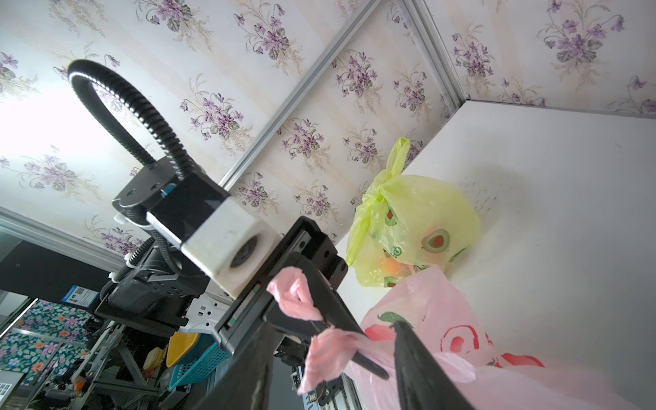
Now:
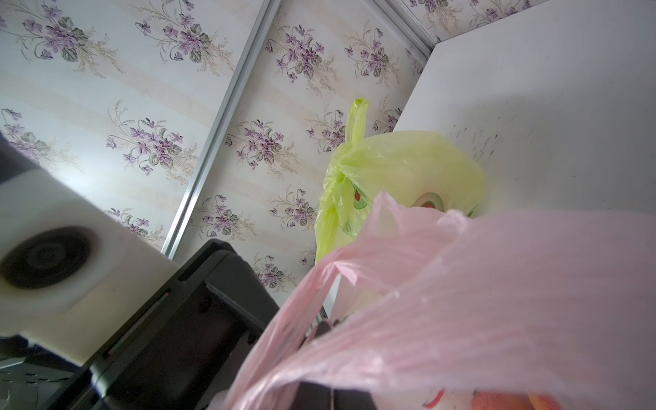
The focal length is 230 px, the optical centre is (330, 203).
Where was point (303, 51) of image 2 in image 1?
[360, 74]
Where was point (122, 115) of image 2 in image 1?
[200, 85]
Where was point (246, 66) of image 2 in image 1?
[313, 75]
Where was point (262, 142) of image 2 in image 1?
[305, 139]
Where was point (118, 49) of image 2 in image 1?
[214, 31]
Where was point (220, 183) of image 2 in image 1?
[261, 163]
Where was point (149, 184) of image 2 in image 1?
[204, 148]
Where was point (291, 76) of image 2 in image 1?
[344, 91]
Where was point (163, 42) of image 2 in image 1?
[251, 35]
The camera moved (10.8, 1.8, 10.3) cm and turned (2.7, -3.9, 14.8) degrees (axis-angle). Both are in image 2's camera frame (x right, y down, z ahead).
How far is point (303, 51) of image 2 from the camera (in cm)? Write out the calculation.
In image 1: (360, 74)
Lens distortion: small, but non-square pixels can throw off triangulation
Depth by eye ≈ 56.1 cm
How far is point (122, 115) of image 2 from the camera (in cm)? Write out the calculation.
In image 1: (200, 85)
Lens distortion: small, but non-square pixels can throw off triangulation
Depth by eye ≈ 48.1 cm
